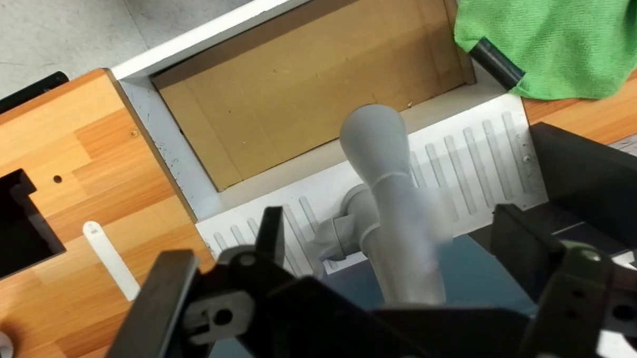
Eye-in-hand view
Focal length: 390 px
- Pick the farther one: the spout at (380, 151) or point (91, 224).
- point (91, 224)
- what is distance between point (95, 54) and point (91, 224)
- 67.7 centimetres
- Distance of point (95, 54) from the lens?
- 90.8 centimetres
- I need the actual distance from point (290, 242) to the spout at (380, 151), not the on-screen one.
- 23.2 centimetres
- Camera-to-point (368, 11) range?
- 41.2 centimetres
